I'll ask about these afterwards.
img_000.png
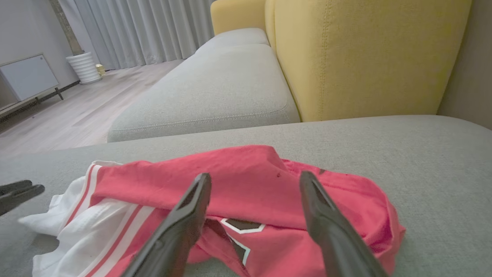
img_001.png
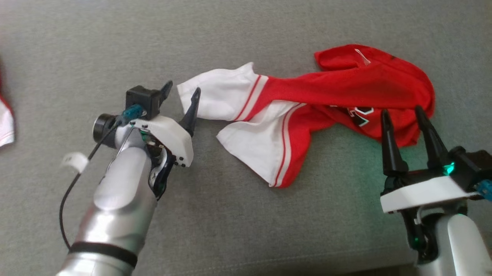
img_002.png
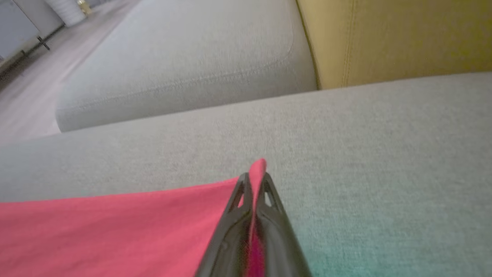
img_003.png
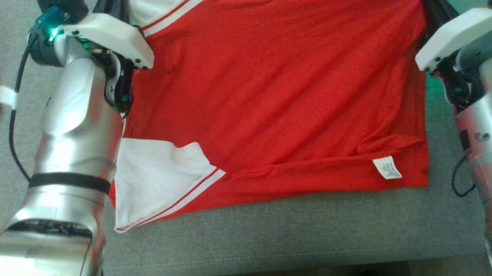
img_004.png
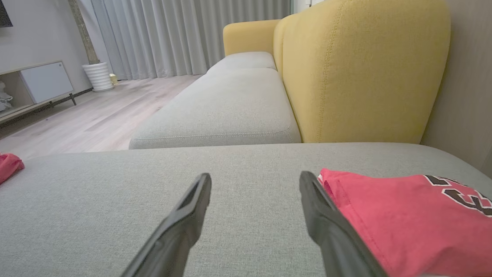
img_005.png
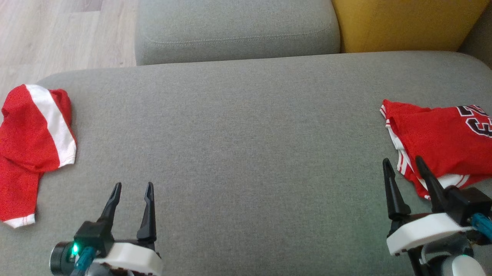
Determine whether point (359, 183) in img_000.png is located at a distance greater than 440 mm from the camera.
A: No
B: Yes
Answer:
A
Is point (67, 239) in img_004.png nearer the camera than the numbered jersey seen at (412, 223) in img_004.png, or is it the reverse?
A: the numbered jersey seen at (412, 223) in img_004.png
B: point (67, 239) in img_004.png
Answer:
A
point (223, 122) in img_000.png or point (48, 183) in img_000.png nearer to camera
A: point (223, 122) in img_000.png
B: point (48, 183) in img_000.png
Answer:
B
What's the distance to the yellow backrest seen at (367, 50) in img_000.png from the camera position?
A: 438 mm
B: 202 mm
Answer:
A
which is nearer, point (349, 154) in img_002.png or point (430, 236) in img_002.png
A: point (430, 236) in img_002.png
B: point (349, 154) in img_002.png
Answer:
A
